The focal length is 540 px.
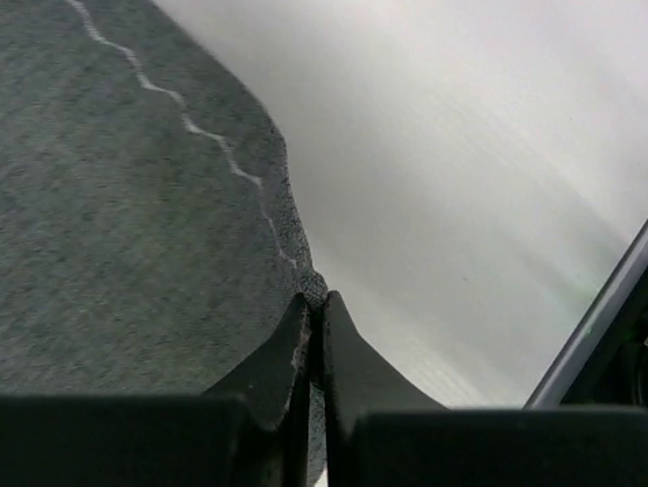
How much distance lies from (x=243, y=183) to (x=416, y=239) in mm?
72

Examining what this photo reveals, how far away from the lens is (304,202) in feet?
0.662

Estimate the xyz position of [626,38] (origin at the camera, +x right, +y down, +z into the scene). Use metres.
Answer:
(0.142, -0.096, 0.248)

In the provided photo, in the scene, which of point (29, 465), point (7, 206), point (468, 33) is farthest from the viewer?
point (468, 33)

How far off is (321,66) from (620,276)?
162 mm

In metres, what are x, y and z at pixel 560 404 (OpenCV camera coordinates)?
(0.101, 0.069, 0.228)

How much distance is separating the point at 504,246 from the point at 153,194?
14.2cm

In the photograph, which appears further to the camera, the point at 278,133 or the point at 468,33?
the point at 468,33

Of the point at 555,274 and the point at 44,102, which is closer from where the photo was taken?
the point at 44,102

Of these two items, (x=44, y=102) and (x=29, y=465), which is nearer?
(x=29, y=465)

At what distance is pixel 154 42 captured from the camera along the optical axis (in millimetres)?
187

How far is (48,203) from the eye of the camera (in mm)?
176

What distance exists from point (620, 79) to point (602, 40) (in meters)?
0.020

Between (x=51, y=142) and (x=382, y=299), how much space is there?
0.131 m

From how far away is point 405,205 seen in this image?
0.214m

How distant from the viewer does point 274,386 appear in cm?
8.5

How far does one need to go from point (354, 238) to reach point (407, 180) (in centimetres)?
3.2

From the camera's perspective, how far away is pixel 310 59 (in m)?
0.204

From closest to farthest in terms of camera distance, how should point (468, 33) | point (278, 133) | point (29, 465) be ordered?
point (29, 465) < point (278, 133) < point (468, 33)

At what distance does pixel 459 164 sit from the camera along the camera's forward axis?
22.1cm

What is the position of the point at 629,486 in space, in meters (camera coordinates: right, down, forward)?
(0.018, 0.014, 0.032)

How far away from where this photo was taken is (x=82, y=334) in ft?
0.581

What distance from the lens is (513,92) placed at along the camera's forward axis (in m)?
0.230
